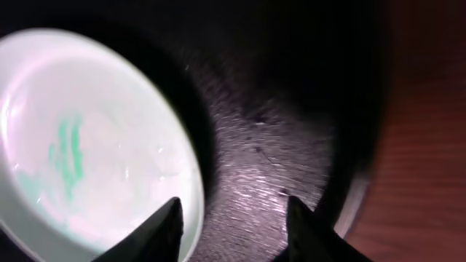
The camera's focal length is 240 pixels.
For the fingertips to be even with the black tray @ (264, 68), the arm must advance 5.8 centimetres.
For the fingertips to be even with the white plate @ (97, 157), the arm must advance 7.2 centimetres.
From the hand camera's perspective, the black tray @ (264, 68) is offset from the gripper centerline by 4.9 centimetres up.
To line the gripper up with the black tray @ (264, 68), it needs to move 1.8 centimetres to the right.
The horizontal offset in the image from the tool tip to the white plate @ (97, 157) is 9.5 centimetres to the left.
